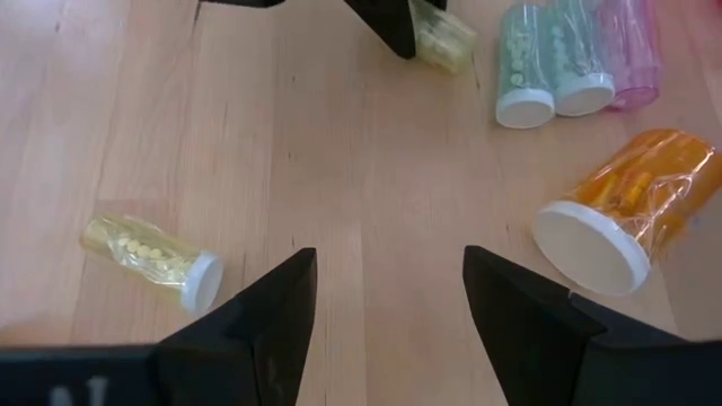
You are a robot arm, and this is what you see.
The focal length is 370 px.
Scanning the photo from top to bottom, do you reach the white cap at (592,248) after the pink-tinted bottle at (632,51)? Return JSON.
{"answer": "yes"}

Suppose the robot wants the pink-tinted bottle at (632,51) dead centre in its view. Should it rotate the camera left or right? Return JSON.
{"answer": "right"}

Would telling the robot to swing its gripper rightward in the camera frame send it toward it or away from it, with respect to the pink-tinted bottle at (632,51)? Return JSON.
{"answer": "toward it"}

